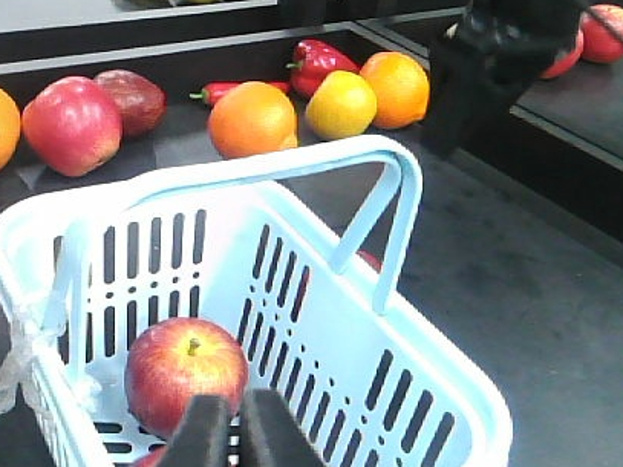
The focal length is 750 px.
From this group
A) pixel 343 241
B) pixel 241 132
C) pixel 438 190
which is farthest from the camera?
pixel 438 190

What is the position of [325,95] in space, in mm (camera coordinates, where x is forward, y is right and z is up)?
(852, 15, 154)

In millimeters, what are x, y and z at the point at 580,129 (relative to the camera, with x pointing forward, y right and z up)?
(1058, 356, 138)

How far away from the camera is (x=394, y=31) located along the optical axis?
109.1cm

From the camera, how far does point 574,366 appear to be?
2.085ft

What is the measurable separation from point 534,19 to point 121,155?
0.478 m

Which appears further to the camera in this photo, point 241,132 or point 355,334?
point 241,132

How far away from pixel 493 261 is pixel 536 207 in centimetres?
13.5

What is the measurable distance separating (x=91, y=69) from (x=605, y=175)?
1.809ft

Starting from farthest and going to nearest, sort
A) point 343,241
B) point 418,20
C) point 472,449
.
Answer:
point 418,20 > point 343,241 > point 472,449

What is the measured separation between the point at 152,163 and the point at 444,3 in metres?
0.683

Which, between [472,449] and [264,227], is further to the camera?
[264,227]

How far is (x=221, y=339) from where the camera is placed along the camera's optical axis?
1.595 feet

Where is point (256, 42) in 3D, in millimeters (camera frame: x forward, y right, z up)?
(946, -69, 239)

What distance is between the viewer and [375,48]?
1009 millimetres

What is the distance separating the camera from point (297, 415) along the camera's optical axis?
1.634 ft

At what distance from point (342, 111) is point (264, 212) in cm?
37.7

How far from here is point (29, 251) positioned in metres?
0.432

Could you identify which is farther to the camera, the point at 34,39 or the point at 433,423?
the point at 34,39

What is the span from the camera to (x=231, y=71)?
0.943 metres

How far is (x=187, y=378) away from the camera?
0.455 meters

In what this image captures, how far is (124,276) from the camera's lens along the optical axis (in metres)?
0.493

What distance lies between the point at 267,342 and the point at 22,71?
0.433 meters
